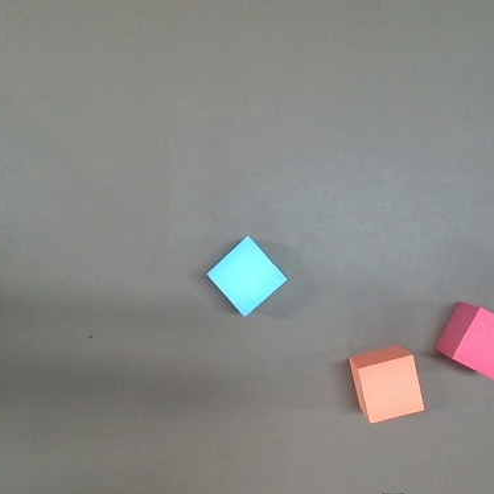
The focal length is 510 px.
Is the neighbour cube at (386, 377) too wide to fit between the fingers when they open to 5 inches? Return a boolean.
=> False
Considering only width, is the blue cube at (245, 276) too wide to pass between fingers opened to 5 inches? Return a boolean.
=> False
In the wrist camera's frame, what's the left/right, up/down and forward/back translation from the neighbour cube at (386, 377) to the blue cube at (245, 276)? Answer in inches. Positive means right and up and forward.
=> -5.8, +4.1, -0.4
